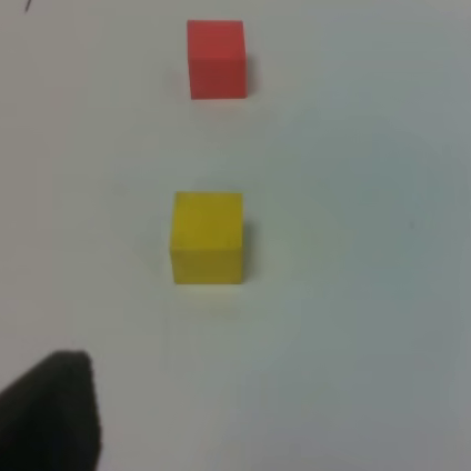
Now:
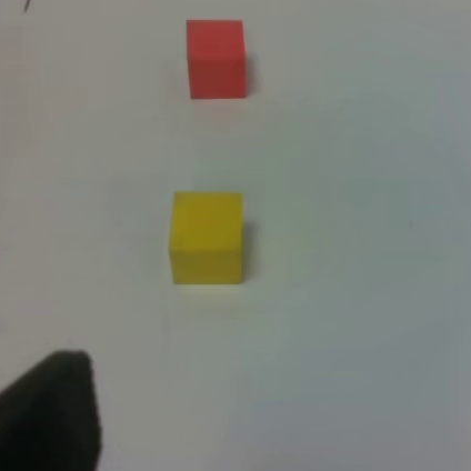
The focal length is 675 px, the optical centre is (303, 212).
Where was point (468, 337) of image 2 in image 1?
[468, 337]
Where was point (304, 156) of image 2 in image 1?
[305, 156]
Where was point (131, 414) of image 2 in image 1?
[132, 414]
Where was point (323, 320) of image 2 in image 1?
[324, 320]
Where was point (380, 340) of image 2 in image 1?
[381, 340]
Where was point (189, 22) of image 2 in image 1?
[190, 23]
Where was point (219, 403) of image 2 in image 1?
[220, 403]
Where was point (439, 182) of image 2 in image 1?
[439, 182]
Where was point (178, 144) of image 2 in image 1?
[179, 145]
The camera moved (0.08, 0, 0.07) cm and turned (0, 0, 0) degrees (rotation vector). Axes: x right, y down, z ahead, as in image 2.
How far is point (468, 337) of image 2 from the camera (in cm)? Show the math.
In image 1: (468, 337)
Lens distortion: small
With the camera's turn undone = (468, 337) rotated by (0, 0, 0) degrees = (468, 337)
Shift in x = 468 - 468 = 0 px, too small to triangulate
Depth by eye ≈ 39.8 cm
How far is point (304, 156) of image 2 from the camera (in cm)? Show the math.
In image 1: (305, 156)
Lens distortion: small
With the camera's turn undone = (305, 156) rotated by (0, 0, 0) degrees = (305, 156)
Shift in x = 305 - 304 = 1 px, too small to triangulate
Depth by eye ≈ 47.8 cm
